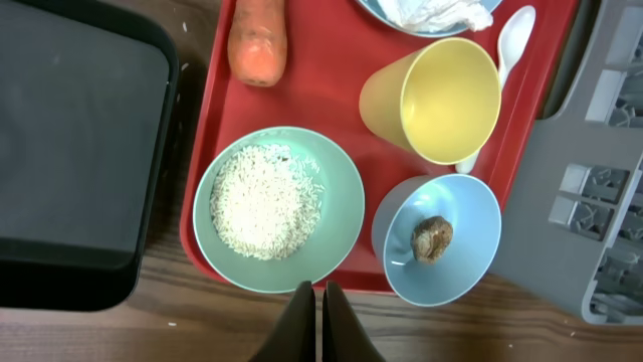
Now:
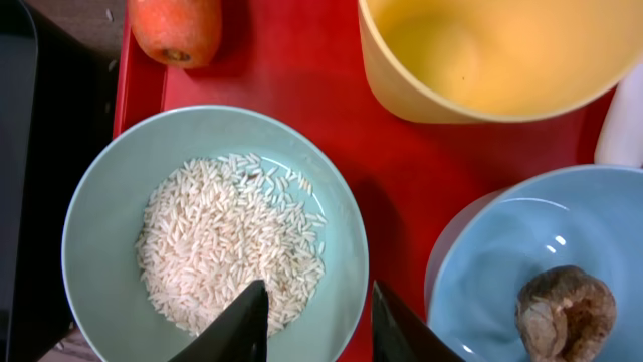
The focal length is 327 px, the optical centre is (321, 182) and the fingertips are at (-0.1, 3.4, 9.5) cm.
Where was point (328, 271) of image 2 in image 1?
[322, 217]
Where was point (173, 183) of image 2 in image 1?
[235, 161]
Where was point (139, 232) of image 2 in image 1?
[211, 192]
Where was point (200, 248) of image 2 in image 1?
[256, 204]
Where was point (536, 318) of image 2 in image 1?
[423, 239]
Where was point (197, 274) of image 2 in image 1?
[253, 219]
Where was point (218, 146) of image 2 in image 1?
[268, 139]
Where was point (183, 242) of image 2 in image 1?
[245, 200]
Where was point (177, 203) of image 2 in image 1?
[239, 174]
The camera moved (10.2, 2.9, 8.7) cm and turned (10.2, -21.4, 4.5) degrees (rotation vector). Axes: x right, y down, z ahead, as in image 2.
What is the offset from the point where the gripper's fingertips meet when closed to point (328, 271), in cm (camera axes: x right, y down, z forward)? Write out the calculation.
Match in image 1: (322, 217)
Lens distortion: small
With the camera's turn undone = (322, 217) rotated by (-10.2, 21.4, -4.5) degrees = (459, 278)
Parallax in x = 459 − 328 = 131 px
Pixels from centre = 459 − 321 = 138 px
Depth = (focal length × move right − pixels from centre × move ahead) ÷ parallax = (327 × 10.2 − 138 × 8.7) ÷ 131 = (3335.4 − 1200.6) ÷ 131 = 2134.8 ÷ 131 = 16.3 cm
Right of the camera = (x − centre x) × depth ÷ focal length = (328 − 321) × 16.3 ÷ 327 = 0.3 cm
Down from the camera = (y − centre y) × depth ÷ focal length = (271 − 182) × 16.3 ÷ 327 = 4.4 cm
From the fingertips = (right, down, depth) − fingertips = (0.3, 4.4, 16.3) − (-0.1, 3.4, 9.5) = (0.4, 1.0, 6.8) cm
Would closing now pinch that exact spot? no
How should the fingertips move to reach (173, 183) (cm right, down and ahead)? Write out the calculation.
Match in image 1: (235, 161)
Lens distortion: small
With the camera's turn undone = (235, 161) rotated by (-10.2, 21.4, -4.5) degrees = (360, 222)
Parallax in x = 360 − 173 = 187 px
Pixels from centre = 360 − 321 = 39 px
Depth = (focal length × move right − pixels from centre × move ahead) ÷ parallax = (327 × 10.2 − 39 × 8.7) ÷ 187 = (3335.4 − 339.3) ÷ 187 = 2996.1 ÷ 187 = 16.0 cm
Right of the camera = (x − centre x) × depth ÷ focal length = (173 − 321) × 16.0 ÷ 327 = -7.2 cm
Down from the camera = (y − centre y) × depth ÷ focal length = (183 − 182) × 16.0 ÷ 327 = 0.0 cm
From the fingertips = (right, down, depth) − fingertips = (-7.2, 0.0, 16.0) − (-0.1, 3.4, 9.5) = (-7.1, -3.4, 6.5) cm
Would closing now pinch that exact spot? no
